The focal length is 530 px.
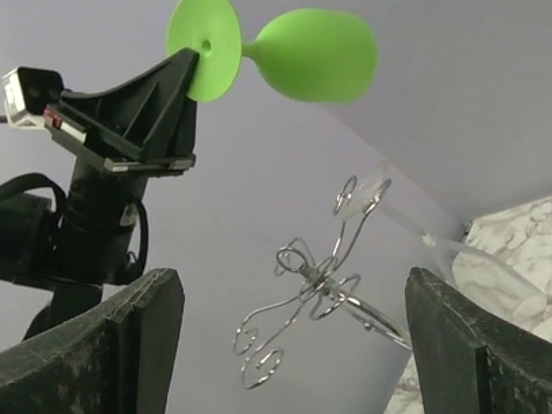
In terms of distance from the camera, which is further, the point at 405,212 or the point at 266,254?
the point at 405,212

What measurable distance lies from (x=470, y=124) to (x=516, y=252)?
21.9cm

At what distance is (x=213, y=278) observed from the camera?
2.757ft

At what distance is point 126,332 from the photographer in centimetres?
10.6

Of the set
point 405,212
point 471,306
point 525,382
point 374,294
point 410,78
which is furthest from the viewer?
point 405,212

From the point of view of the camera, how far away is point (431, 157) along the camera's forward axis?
94.2cm

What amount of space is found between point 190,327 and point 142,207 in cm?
42.0

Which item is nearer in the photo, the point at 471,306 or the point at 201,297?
the point at 471,306

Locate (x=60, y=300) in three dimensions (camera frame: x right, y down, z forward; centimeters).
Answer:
(-16.3, 7.0, 40.9)

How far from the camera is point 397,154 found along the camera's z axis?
0.990m

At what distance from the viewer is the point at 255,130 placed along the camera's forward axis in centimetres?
92.7

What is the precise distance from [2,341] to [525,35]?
788mm

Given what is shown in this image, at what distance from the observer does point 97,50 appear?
0.856m

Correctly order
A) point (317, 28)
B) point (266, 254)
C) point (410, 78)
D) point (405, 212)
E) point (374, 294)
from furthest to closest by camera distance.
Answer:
point (405, 212) > point (374, 294) > point (266, 254) > point (410, 78) > point (317, 28)

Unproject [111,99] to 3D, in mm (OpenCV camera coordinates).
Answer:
(-120, -79, 397)

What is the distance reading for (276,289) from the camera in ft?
2.869

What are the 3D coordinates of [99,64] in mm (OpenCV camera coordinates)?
(-277, -225, 852)

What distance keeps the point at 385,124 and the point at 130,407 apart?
0.880 m

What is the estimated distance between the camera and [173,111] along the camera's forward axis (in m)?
0.376

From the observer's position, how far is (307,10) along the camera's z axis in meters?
0.421

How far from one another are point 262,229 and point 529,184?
1.492 feet

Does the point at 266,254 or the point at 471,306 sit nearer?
the point at 471,306

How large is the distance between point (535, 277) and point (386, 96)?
1.214 feet
